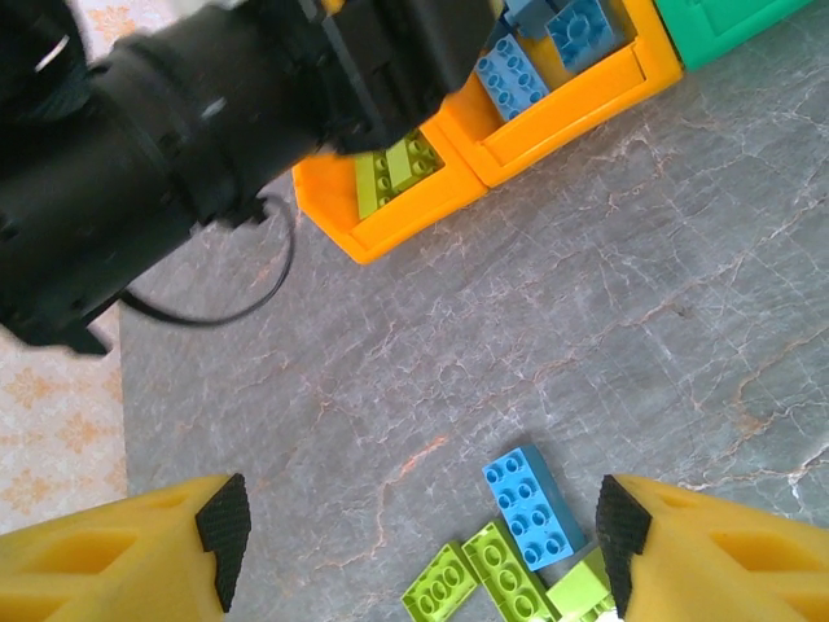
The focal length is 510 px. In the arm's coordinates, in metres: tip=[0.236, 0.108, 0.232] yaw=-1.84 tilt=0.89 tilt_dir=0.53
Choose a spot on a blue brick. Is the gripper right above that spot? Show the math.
Blue brick: at (545, 530)
Spot straight below the gripper: (706, 415)
Offset right in the picture ≈ -0.082 m
Offset up in the picture ≈ -0.068 m
Picture right, in the arm's axes = (cos(yaw), sin(yaw)) = (cos(-1.84), sin(-1.84)) = (-0.266, -0.964)
Picture up, in the arm's axes = (-sin(yaw), cos(yaw)) = (0.964, -0.266)
Move = offset right · picture right + offset up · picture up = -0.082 · (-0.266, -0.964) + (-0.068) · (0.964, -0.266) = (-0.044, 0.097) m
New position = tip + move = (0.236, 0.108) + (-0.044, 0.097) = (0.192, 0.205) m
Distance to move = √((-0.044)² + 0.097²) = 0.107 m
Lined up (within 0.02 m)? 0.107 ≥ 0.02, so no
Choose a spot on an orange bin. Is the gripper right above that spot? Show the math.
Orange bin: at (324, 178)
Spot straight below the gripper: (706, 415)
Offset right in the picture ≈ -0.230 m
Offset up in the picture ≈ 0.164 m
Picture right, in the arm's axes = (cos(yaw), sin(yaw)) = (cos(-1.84), sin(-1.84)) = (-0.266, -0.964)
Picture up, in the arm's axes = (-sin(yaw), cos(yaw)) = (0.964, -0.266)
Move = offset right · picture right + offset up · picture up = -0.230 · (-0.266, -0.964) + 0.164 · (0.964, -0.266) = (0.219, 0.178) m
New position = tip + move = (0.236, 0.108) + (0.219, 0.178) = (0.455, 0.286) m
Distance to move = √(0.219² + 0.178²) = 0.282 m
Lined up (within 0.02 m)? 0.282 ≥ 0.02, so no
